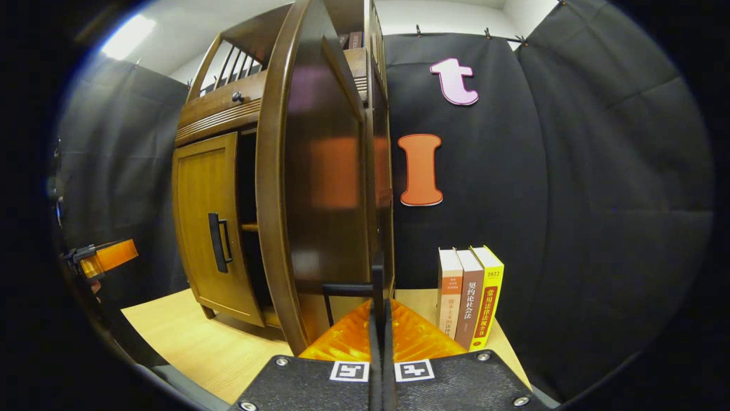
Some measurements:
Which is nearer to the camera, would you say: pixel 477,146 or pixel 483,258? Pixel 483,258.
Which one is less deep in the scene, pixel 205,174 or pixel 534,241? Pixel 205,174.
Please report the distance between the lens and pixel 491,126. 776 millimeters.
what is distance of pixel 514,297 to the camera 770 millimeters.
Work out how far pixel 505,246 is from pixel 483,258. 484 millimeters.
